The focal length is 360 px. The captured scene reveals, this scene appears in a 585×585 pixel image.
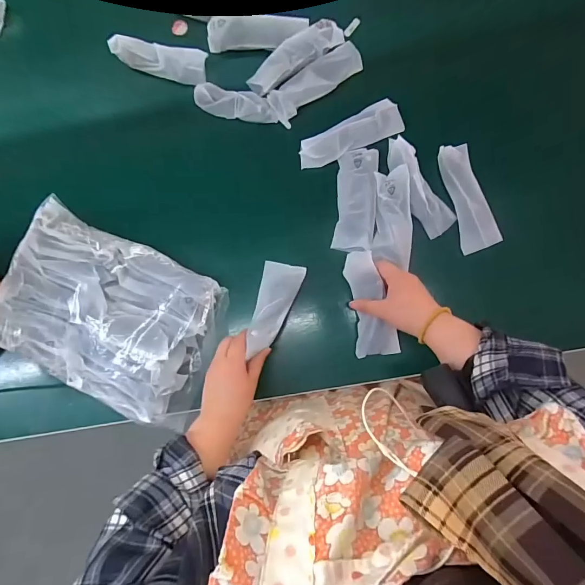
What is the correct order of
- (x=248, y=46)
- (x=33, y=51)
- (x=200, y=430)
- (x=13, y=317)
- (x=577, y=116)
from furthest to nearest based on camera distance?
1. (x=33, y=51)
2. (x=577, y=116)
3. (x=248, y=46)
4. (x=13, y=317)
5. (x=200, y=430)

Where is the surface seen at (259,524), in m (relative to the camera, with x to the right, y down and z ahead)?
(-0.018, 0.127, 0.198)

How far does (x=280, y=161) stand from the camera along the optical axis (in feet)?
2.459

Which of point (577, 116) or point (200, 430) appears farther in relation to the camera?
point (577, 116)

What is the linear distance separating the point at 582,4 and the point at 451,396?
70.1 cm

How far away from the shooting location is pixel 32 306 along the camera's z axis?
1.592ft

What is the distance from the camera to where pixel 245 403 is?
1.441ft

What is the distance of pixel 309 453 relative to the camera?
368 mm

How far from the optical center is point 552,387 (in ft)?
1.050

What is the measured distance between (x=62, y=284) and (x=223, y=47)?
414 mm

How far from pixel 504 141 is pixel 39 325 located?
3.075 feet

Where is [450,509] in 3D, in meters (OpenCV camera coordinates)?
(0.071, 0.098, 0.162)

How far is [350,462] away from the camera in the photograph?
0.729 ft

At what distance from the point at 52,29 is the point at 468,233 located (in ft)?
3.275

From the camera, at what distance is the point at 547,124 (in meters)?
0.699

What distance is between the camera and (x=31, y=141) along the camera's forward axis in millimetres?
795

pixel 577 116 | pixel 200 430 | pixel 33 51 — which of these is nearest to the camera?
pixel 200 430

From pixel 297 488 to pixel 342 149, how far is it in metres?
0.440

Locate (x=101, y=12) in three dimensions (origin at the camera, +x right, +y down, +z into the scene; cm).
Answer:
(-47.6, -69.7, 90.0)

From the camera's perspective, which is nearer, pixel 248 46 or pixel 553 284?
pixel 248 46

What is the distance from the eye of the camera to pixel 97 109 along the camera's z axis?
90.5 cm

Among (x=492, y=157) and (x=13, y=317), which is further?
(x=492, y=157)

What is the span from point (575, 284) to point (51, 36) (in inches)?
51.94
